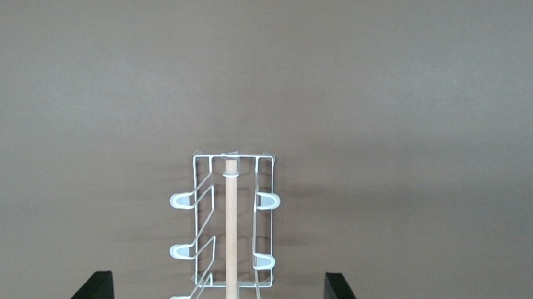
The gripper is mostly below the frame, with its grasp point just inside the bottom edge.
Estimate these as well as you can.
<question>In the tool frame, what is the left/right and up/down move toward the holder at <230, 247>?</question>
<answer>0.3 centimeters to the left, 6.8 centimeters down</answer>
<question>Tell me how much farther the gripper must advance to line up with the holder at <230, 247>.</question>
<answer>26.7 centimeters</answer>
